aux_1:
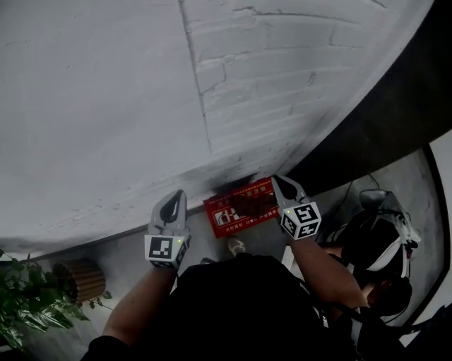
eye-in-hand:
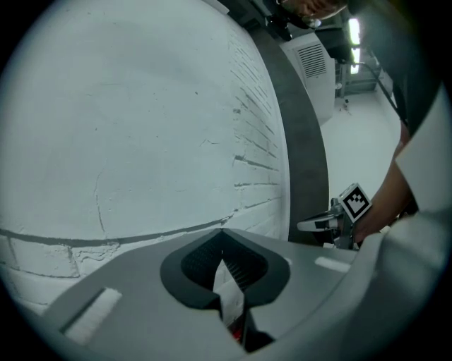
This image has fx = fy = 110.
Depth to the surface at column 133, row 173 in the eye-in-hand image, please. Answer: 10.0 centimetres.
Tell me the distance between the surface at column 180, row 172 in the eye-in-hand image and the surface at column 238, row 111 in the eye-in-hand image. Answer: 24.6 centimetres.
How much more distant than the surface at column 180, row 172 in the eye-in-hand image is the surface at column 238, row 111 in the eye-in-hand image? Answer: 12.7 centimetres.
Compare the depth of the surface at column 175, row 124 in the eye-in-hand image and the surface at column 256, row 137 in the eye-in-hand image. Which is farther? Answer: The surface at column 256, row 137 in the eye-in-hand image.
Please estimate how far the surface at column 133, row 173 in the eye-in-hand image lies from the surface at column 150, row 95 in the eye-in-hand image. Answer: 11.6 centimetres.
